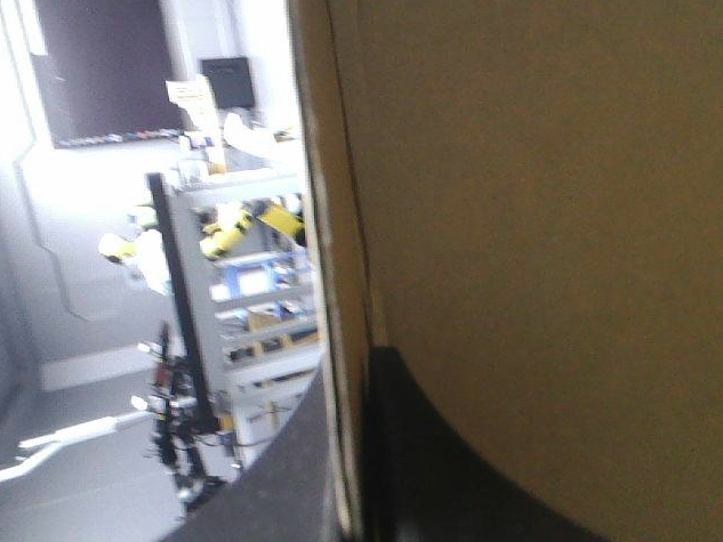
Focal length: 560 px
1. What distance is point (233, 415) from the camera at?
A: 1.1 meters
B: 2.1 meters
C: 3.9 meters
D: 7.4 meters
B
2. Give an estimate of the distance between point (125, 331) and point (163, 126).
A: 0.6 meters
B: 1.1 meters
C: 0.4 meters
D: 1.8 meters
D
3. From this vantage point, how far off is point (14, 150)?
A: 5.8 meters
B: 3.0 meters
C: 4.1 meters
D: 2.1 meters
C
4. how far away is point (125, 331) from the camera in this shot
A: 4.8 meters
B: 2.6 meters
A
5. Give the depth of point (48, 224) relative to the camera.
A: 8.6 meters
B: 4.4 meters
B
